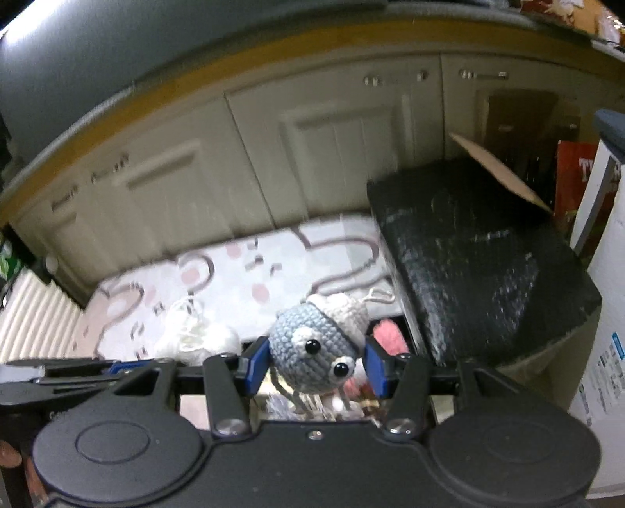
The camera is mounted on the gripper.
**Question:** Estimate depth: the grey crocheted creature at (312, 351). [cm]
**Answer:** The depth is 11.9cm.

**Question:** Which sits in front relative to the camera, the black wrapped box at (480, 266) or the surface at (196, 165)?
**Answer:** It's the black wrapped box at (480, 266).

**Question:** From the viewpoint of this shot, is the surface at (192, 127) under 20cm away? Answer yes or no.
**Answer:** no

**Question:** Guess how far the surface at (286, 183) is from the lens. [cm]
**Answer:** That's 50.7cm.

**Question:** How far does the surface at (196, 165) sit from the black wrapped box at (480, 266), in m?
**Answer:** My estimate is 0.472m.

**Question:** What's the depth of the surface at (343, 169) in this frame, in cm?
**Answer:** Its depth is about 49.2cm.

